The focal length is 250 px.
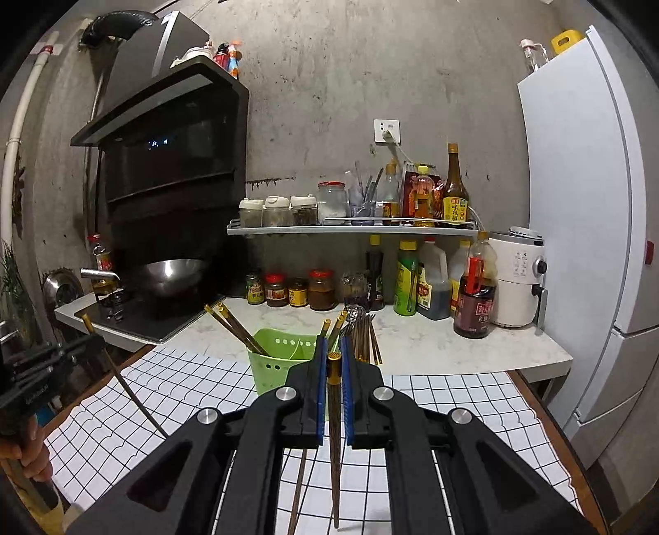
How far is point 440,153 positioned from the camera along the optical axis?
0.74 meters

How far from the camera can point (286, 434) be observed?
0.07 meters

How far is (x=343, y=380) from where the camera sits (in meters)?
0.09

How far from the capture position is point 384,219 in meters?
0.72

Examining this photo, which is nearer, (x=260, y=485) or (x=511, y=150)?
(x=260, y=485)

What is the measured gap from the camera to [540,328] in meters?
0.63

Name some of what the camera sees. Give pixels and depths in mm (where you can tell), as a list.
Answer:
- steel wok (173, 276)
- green basket (276, 364): 365 mm
- white air fryer (519, 284): 602 mm
- fridge (589, 206)
- shelf (350, 229): 717 mm
- like chopstick (335, 453)

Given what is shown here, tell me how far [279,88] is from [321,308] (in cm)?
84.1

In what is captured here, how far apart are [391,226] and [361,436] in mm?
688

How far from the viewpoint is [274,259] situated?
3.025 ft

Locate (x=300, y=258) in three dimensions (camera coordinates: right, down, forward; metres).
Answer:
(-0.117, -0.083, 0.907)

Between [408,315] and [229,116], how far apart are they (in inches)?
37.38

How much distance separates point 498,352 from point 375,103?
2.868ft

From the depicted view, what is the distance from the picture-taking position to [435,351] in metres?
0.59

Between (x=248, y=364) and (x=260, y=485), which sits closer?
(x=260, y=485)

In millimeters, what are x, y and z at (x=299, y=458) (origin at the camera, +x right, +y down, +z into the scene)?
(-49, 260, 305)

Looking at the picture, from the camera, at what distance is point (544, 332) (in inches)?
23.65

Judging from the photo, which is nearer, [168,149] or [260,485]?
[260,485]
